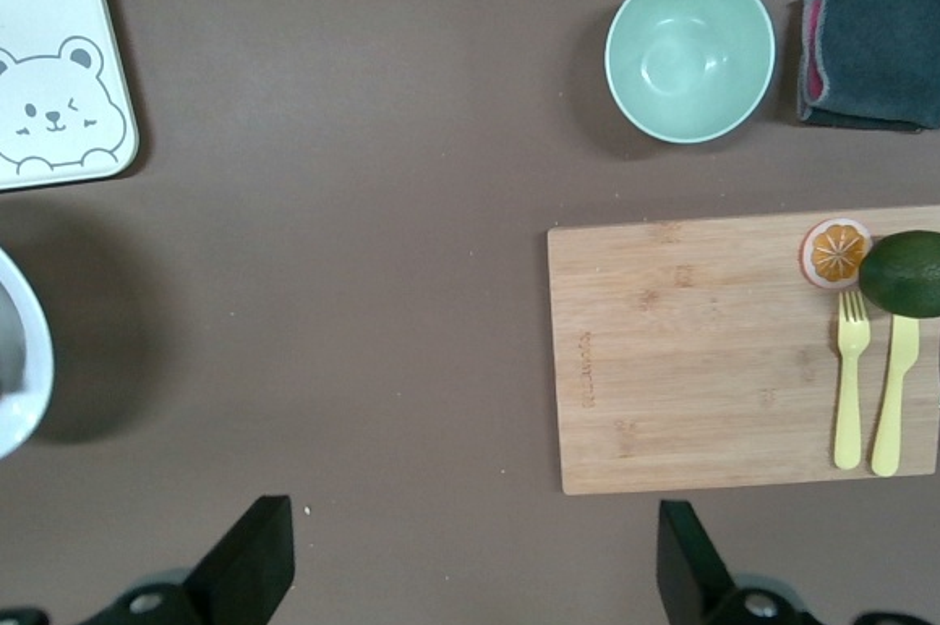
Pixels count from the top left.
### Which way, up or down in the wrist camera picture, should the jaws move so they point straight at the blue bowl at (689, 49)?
up

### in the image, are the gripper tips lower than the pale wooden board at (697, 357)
yes

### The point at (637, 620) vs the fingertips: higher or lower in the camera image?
lower

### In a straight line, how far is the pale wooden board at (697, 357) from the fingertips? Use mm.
around 394 millimeters

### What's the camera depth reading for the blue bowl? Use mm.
around 475 millimeters

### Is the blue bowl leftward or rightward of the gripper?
right

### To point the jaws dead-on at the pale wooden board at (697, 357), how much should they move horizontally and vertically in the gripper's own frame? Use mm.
161 millimeters to the right and 40 millimeters down

